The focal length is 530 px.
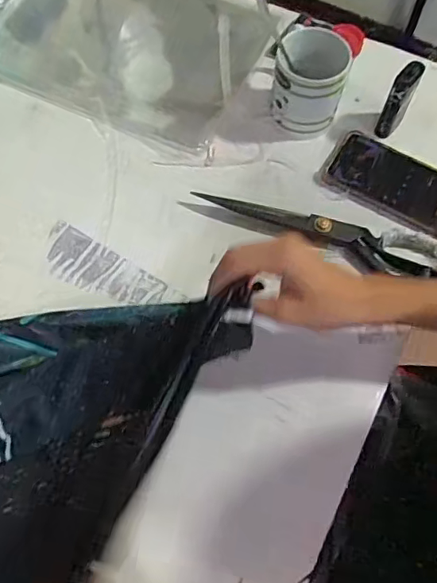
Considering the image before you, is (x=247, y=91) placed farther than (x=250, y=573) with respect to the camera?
Yes

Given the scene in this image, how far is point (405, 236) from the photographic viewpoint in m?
0.56

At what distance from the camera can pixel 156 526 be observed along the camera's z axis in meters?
0.47

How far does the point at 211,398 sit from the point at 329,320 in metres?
0.14

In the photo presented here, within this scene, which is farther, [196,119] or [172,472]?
[196,119]

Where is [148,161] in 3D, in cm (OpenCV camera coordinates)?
(-8.4, -15.6, 62.3)

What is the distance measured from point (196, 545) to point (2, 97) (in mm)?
575

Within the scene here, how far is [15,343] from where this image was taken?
524 mm

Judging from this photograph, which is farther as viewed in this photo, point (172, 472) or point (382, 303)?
point (172, 472)

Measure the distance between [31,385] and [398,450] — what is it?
357 millimetres

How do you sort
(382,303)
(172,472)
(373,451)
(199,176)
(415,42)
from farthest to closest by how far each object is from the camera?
(415,42)
(199,176)
(373,451)
(172,472)
(382,303)

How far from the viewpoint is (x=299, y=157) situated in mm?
620

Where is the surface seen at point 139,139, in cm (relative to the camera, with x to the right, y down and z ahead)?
(-9.6, -18.5, 63.3)

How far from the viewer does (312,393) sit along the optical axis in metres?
0.52

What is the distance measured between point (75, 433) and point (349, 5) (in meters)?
1.83

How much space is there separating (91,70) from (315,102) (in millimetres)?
461

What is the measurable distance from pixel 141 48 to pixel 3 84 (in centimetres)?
27.8

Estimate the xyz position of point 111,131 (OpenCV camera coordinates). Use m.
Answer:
(-0.130, -0.195, 0.632)

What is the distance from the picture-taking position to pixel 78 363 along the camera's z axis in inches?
19.49

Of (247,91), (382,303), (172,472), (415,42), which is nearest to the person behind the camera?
(382,303)

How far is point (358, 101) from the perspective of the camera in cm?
65.5

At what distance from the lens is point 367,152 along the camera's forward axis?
612mm

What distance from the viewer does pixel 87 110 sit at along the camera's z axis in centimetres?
64.0
